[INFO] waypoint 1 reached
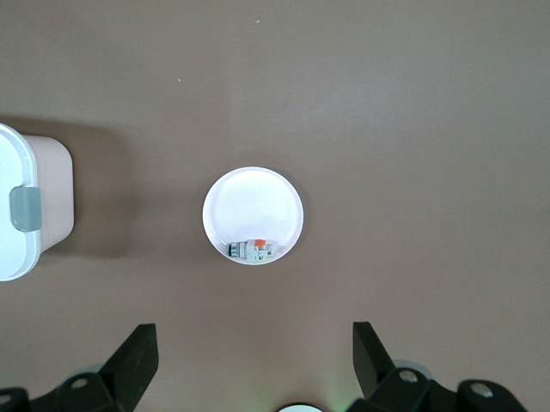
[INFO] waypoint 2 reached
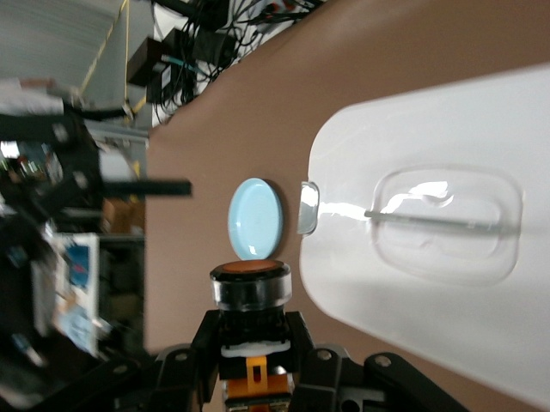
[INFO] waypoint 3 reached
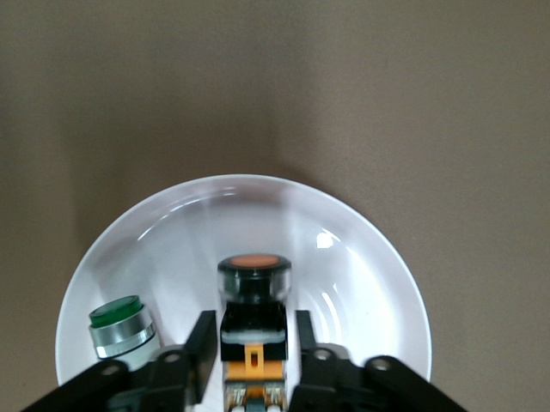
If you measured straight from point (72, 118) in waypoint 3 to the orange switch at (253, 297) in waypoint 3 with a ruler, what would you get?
About 13.0 centimeters.
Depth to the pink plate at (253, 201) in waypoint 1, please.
About 61.3 centimeters.
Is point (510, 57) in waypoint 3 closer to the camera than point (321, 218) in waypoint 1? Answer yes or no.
Yes.
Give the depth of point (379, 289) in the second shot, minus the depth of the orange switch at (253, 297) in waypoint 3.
18.7 centimeters.
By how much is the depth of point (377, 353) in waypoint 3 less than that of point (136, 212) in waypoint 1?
45.9 centimeters.
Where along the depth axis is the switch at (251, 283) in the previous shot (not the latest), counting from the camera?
About 13.3 centimeters.
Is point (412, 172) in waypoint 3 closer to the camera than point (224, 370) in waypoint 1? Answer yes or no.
Yes.
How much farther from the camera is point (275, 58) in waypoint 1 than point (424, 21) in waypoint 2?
11.0 centimeters.
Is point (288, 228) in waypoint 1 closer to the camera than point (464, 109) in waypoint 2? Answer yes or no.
No.
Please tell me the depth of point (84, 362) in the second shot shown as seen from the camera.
About 28.3 centimeters.
